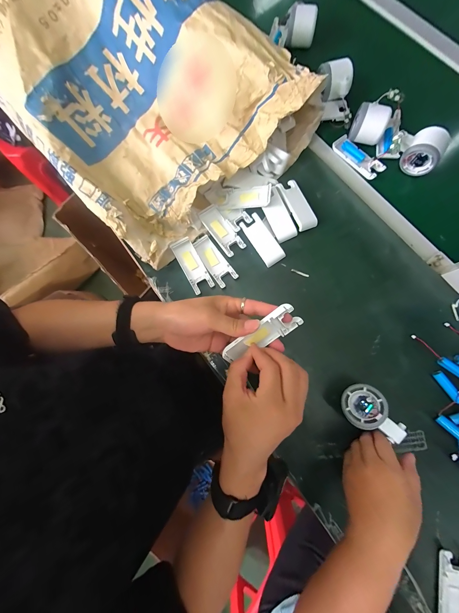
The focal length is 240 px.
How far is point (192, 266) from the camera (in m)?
0.424
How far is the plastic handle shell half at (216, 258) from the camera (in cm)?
43.9
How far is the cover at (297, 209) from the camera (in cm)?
43.3
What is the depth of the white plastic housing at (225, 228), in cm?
44.3
